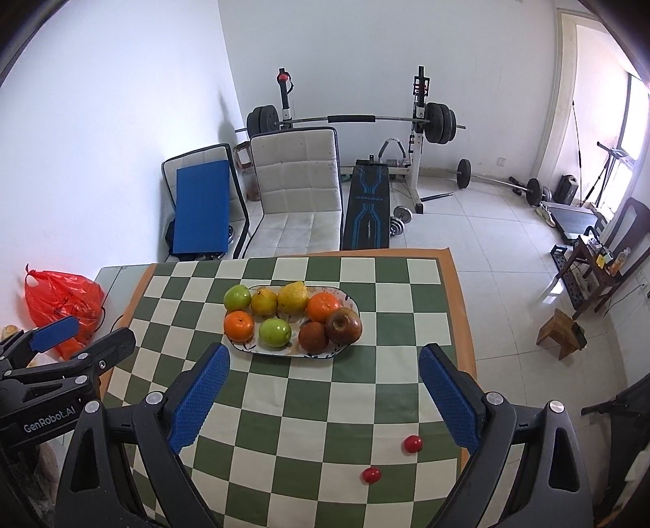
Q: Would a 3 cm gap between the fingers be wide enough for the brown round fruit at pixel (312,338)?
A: no
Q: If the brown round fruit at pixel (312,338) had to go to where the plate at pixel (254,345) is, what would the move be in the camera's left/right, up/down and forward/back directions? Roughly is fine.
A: 12 cm to the left, then 3 cm down, then 4 cm forward
